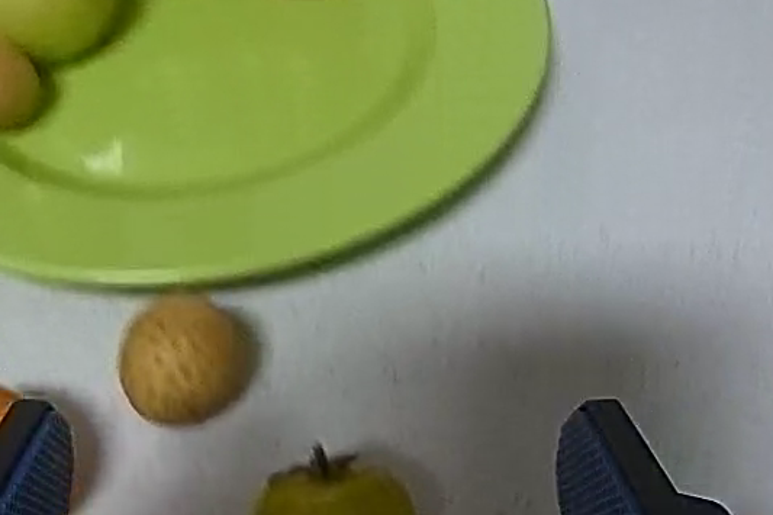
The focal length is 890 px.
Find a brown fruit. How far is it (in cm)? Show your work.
Position in the image: (179, 360)
Edges: (183, 425), (194, 296)
Span in the image = sqrt((194 - 183)^2 + (425 - 296)^2) = 129 px
True span ≈ 2.6 cm
Depth = focal length * true span / span in the image = 890 * 2.6 / 129 = 17.9 cm
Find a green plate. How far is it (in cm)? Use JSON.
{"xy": [389, 100], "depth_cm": 24.5}
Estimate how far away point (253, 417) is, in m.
0.187
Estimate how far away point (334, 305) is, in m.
0.208
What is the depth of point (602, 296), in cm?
20.7
